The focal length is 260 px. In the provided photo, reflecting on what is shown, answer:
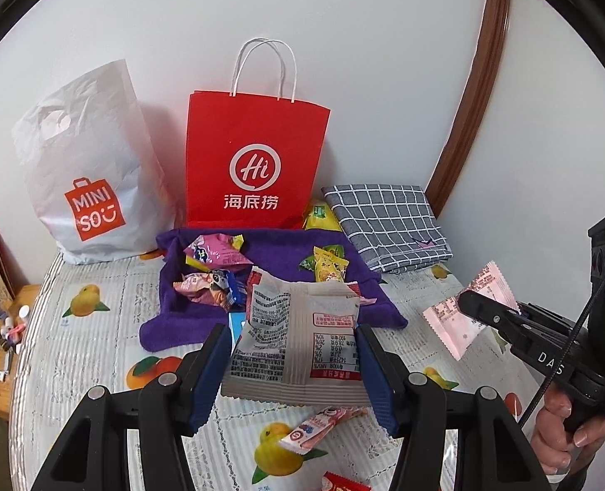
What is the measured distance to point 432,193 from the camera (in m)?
0.724

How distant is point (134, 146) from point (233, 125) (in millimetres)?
150

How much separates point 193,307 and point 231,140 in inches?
9.99

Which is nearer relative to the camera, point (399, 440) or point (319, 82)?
point (399, 440)

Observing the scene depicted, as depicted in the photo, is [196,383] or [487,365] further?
[487,365]

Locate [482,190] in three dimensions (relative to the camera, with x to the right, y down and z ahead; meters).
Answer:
(0.519, -0.167, 0.594)

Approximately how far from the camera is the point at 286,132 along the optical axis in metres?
0.383

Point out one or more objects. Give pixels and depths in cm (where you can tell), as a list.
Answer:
- grey-white snack packet (296, 340): 10.7 cm
- red paper bag (255, 162): 39.6 cm
- purple towel (279, 249): 48.4 cm
- cluttered wooden side table (0, 348)
- white plastic bag (87, 174): 25.4 cm

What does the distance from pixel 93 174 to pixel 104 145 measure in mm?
48

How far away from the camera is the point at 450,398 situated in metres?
0.063

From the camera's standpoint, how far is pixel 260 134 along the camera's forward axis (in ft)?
1.213

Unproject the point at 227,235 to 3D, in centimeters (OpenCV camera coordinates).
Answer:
(-12.3, -1.7, 40.7)

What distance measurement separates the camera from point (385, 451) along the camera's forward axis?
215 millimetres

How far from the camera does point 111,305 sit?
292mm

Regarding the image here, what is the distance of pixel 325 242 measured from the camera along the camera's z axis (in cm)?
51.1

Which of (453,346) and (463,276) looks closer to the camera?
(453,346)

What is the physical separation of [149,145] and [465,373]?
2.113 feet

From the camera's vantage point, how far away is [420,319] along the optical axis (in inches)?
16.52
